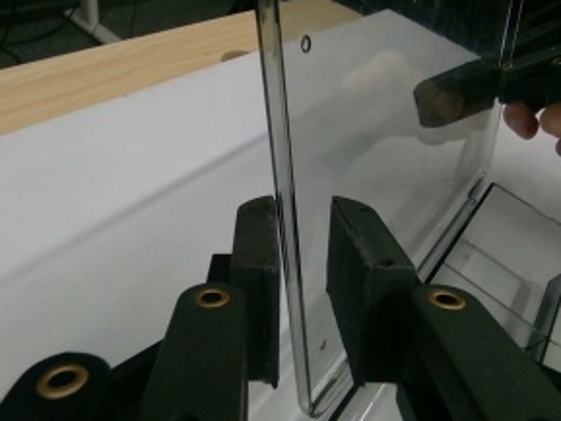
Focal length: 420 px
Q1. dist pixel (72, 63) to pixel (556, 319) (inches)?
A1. The distance is about 15.6 inches.

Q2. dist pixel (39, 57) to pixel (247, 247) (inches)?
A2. The distance is about 66.1 inches.

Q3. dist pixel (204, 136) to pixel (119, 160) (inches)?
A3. The distance is about 2.4 inches.

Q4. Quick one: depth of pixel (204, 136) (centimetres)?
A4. Approximately 28.8 centimetres.

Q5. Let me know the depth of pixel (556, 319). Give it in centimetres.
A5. Depth: 25.0 centimetres.

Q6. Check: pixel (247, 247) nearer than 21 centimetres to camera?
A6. Yes.

